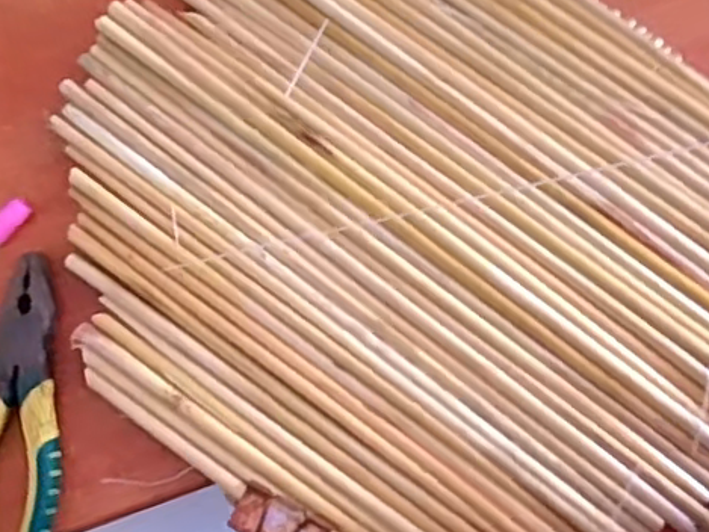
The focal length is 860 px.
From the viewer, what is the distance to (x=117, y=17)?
1.652 ft

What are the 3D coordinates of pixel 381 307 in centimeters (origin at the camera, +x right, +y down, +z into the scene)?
(1.7, 2.3, 47.5)

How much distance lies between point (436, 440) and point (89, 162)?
0.810 feet

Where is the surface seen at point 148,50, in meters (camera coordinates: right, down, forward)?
(-0.115, -0.123, 0.503)

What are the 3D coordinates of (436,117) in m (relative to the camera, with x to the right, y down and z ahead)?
(0.048, -0.084, 0.485)

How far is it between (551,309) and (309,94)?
18.2 cm

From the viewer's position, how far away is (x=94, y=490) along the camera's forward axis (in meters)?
0.49

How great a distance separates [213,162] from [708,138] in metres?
0.28

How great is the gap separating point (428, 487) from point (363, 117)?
207mm

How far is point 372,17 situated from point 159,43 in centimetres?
12.2

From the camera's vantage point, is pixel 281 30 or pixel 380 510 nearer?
pixel 380 510

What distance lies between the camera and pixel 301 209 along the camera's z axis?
48.4 centimetres

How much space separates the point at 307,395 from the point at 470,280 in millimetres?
108

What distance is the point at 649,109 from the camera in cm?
47.3

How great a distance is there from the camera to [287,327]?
47.3cm

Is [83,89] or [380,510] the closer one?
[380,510]

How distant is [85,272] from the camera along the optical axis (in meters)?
0.49

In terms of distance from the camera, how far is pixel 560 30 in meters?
0.48

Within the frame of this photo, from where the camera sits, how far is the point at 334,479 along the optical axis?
1.505ft

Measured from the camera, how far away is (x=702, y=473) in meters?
0.44
